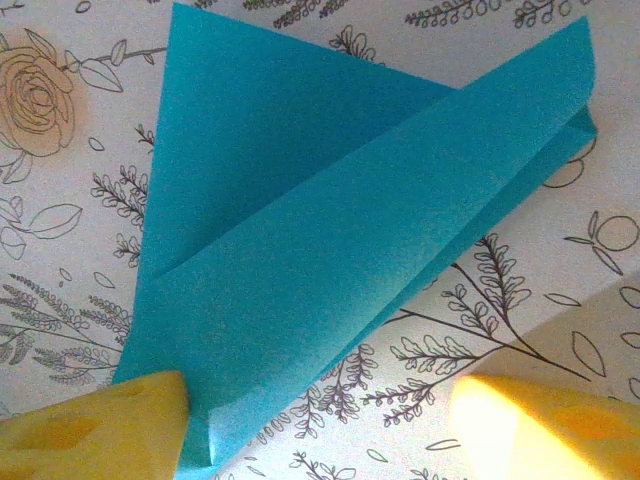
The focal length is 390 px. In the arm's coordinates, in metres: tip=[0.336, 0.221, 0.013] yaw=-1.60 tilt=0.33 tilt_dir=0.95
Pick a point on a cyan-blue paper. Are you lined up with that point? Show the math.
Cyan-blue paper: at (323, 179)
Where the gripper would land: (331, 378)
Error right in the picture ~ 0.001 m
Error up in the picture ~ 0.050 m
Picture right, in the arm's axes = (cos(yaw), sin(yaw)) = (cos(-1.60), sin(-1.60)) = (-0.029, -1.000)
Picture up, in the arm's axes = (-sin(yaw), cos(yaw)) = (1.000, -0.029)
Move = error right * picture right + error up * picture up = 0.001 * (-0.029, -1.000) + 0.050 * (1.000, -0.029) = (0.050, -0.002) m
Target = tip + move = (0.336, 0.221) + (0.050, -0.002) = (0.386, 0.219) m
Length of the move = sqrt(0.050**2 + (-0.002)**2) = 0.050 m
Lined up (within 0.02 m)? 0.050 >= 0.02, so no
